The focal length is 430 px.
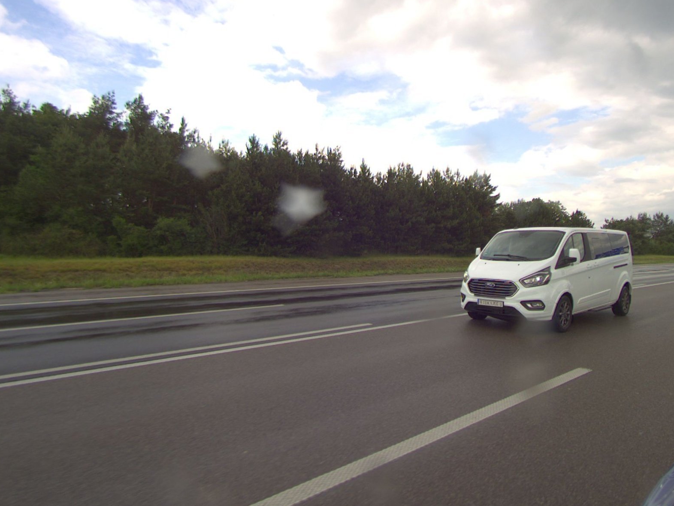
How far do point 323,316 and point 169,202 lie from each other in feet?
80.8

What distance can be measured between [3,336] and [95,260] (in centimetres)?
1449

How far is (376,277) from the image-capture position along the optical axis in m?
20.6

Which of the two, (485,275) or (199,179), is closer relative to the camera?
(485,275)

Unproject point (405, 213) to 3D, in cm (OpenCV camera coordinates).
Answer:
(600, -334, 3707)

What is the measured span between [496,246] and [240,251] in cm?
2012

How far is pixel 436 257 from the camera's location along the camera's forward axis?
3555 centimetres

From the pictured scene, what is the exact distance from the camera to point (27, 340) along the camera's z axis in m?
6.78

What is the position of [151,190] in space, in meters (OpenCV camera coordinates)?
(-12.59, -4.06, 29.27)

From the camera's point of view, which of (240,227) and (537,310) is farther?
(240,227)

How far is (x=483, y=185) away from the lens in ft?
155

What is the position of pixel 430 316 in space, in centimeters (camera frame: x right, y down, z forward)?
(208, 135, 933)

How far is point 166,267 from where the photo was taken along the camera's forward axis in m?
21.2

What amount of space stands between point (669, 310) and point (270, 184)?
2403 centimetres

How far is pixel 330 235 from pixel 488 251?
20.1 m

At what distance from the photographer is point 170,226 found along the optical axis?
2539cm

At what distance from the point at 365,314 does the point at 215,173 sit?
25.4 metres

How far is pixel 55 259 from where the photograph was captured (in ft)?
69.6

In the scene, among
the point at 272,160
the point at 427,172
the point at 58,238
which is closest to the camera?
the point at 58,238

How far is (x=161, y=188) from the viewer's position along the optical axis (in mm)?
27710

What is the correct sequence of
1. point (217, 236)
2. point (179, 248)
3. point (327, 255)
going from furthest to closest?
1. point (327, 255)
2. point (217, 236)
3. point (179, 248)

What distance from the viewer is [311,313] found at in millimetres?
9544

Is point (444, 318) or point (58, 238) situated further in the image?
point (58, 238)
